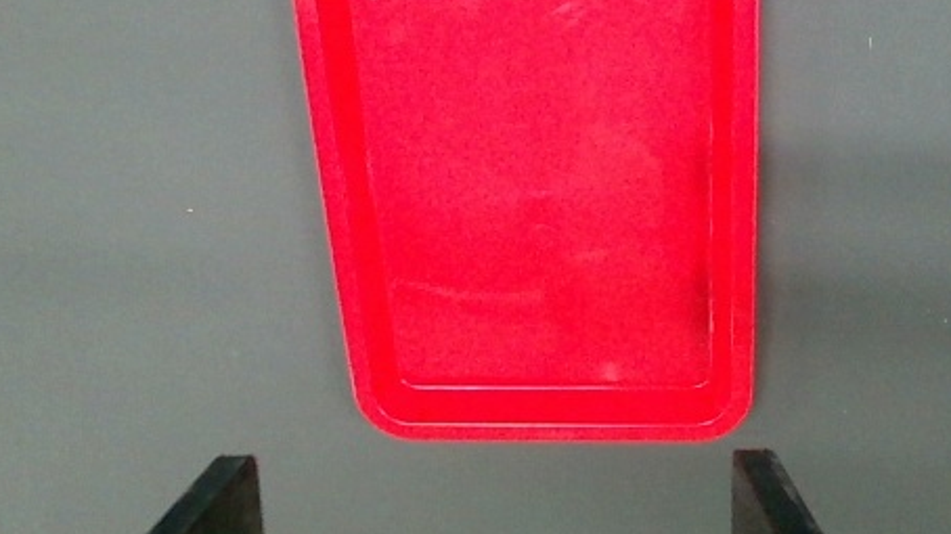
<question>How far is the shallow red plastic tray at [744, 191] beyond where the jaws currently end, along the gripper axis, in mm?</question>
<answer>approximately 326 millimetres</answer>
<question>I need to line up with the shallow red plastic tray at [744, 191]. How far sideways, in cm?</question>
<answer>12.5 centimetres right</answer>
